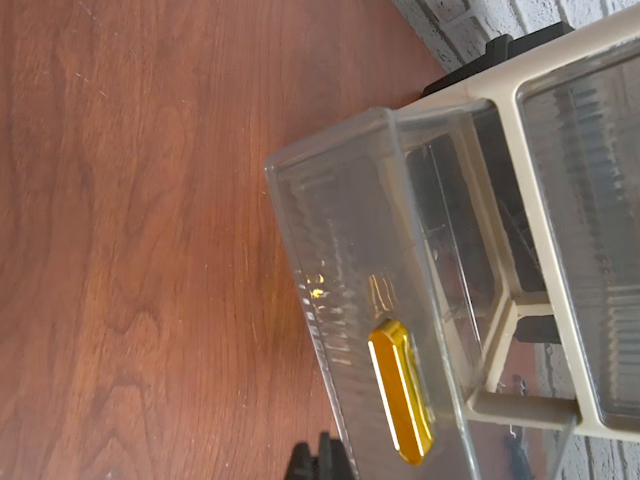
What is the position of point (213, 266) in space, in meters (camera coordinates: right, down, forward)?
(-0.063, 0.014, 0.233)

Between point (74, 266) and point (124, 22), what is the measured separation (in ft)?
0.42

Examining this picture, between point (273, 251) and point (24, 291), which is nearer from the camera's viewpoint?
point (24, 291)

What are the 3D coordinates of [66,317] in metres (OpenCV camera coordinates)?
(-0.113, 0.032, 0.174)

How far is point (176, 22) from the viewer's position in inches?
9.35

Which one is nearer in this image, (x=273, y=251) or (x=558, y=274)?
(x=558, y=274)

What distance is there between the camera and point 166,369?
205 mm

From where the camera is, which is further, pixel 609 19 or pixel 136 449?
pixel 136 449

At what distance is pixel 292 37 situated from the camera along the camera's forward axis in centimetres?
31.8

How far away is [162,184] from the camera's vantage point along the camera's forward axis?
8.51 inches

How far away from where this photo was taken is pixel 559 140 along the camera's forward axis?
19.1 centimetres

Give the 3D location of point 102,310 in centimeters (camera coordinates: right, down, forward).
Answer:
(-10.3, 3.1, 18.6)

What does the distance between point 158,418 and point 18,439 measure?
5.8cm

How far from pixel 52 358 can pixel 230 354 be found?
9.1cm

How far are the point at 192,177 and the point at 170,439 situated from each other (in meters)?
0.13

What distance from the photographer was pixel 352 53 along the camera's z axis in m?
0.39

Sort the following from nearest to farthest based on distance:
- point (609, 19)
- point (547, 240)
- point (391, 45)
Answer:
point (609, 19)
point (547, 240)
point (391, 45)

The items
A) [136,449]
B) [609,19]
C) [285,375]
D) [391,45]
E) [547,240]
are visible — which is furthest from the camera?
[391,45]

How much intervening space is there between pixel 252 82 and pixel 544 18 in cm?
47.6

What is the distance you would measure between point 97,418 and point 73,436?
0.01 m

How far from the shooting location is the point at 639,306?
0.676 ft

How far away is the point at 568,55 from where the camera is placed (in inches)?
6.83

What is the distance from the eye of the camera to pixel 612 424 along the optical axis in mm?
235
